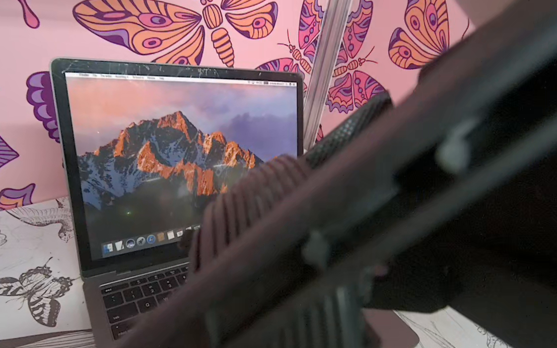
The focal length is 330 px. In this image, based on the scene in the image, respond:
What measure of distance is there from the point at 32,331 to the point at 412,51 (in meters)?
0.690

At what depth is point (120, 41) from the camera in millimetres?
476

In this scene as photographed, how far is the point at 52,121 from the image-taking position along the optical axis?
0.447m

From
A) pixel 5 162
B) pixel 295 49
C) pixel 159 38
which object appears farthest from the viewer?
pixel 295 49

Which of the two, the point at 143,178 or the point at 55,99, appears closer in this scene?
the point at 55,99

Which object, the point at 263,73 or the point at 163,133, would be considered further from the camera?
the point at 263,73

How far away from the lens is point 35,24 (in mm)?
404

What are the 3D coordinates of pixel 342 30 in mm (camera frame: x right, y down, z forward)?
(132, -279, 741)

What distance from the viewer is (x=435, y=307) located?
0.363ft

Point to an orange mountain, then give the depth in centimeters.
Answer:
[174,158], 37.4 centimeters

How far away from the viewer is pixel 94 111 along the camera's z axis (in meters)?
0.324

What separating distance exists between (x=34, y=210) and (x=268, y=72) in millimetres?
348

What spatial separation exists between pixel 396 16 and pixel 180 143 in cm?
50.1

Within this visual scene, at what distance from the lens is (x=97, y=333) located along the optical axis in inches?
11.12

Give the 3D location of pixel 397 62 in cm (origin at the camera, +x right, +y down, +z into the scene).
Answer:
(22.7, -19.7, 67.7)

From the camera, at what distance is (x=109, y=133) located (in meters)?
0.332

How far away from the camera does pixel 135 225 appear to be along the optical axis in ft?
1.156

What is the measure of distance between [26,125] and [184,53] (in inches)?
9.63
